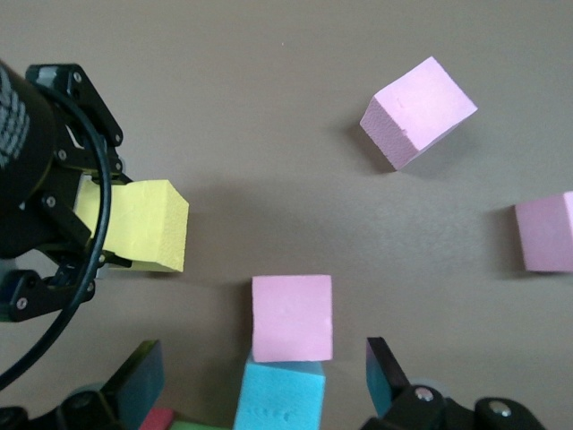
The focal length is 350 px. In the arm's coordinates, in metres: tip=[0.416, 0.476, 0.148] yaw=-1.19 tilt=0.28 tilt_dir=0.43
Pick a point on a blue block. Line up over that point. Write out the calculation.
Blue block: pixel (281, 398)
Where the gripper would land: (274, 318)
Error right in the picture ≈ 0.004 m
Error up in the picture ≈ -0.054 m
Picture right, in the arm's axes = (cos(yaw), sin(yaw)) = (cos(-1.19), sin(-1.19)) = (0.372, -0.928)
Picture up, in the arm's axes = (-sin(yaw), cos(yaw)) = (0.928, 0.372)
Move = error right * picture right + error up * picture up = 0.004 * (0.372, -0.928) + (-0.054) * (0.928, 0.372) = (-0.049, -0.024) m
Goal = tip + move = (0.416, 0.476) + (-0.049, -0.024) = (0.367, 0.452) m
Length of the move = sqrt((-0.049)^2 + (-0.024)^2) = 0.055 m
Lined up before moving (within 0.02 m)? 0.055 >= 0.02, so no
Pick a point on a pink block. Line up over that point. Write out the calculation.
Pink block: pixel (413, 112)
Where the gripper would land: (274, 318)
Error right in the picture ≈ 0.114 m
Error up in the picture ≈ 0.161 m
Picture right, in the arm's axes = (cos(yaw), sin(yaw)) = (cos(-1.19), sin(-1.19)) = (0.372, -0.928)
Picture up, in the arm's axes = (-sin(yaw), cos(yaw)) = (0.928, 0.372)
Move = error right * picture right + error up * picture up = 0.114 * (0.372, -0.928) + 0.161 * (0.928, 0.372) = (0.192, -0.046) m
Goal = tip + move = (0.416, 0.476) + (0.192, -0.046) = (0.608, 0.430) m
Length of the move = sqrt(0.192^2 + (-0.046)^2) = 0.197 m
Lined up before moving (within 0.02 m)? 0.197 >= 0.02, so no
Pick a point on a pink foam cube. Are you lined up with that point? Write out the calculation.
Pink foam cube: pixel (543, 219)
Where the gripper would land: (274, 318)
Error right in the picture ≈ 0.229 m
Error up in the picture ≈ 0.075 m
Picture right, in the arm's axes = (cos(yaw), sin(yaw)) = (cos(-1.19), sin(-1.19)) = (0.372, -0.928)
Picture up, in the arm's axes = (-sin(yaw), cos(yaw)) = (0.928, 0.372)
Move = error right * picture right + error up * picture up = 0.229 * (0.372, -0.928) + 0.075 * (0.928, 0.372) = (0.155, -0.185) m
Goal = tip + move = (0.416, 0.476) + (0.155, -0.185) = (0.571, 0.291) m
Length of the move = sqrt(0.155^2 + (-0.185)^2) = 0.241 m
Lined up (within 0.02 m)? 0.241 >= 0.02, so no
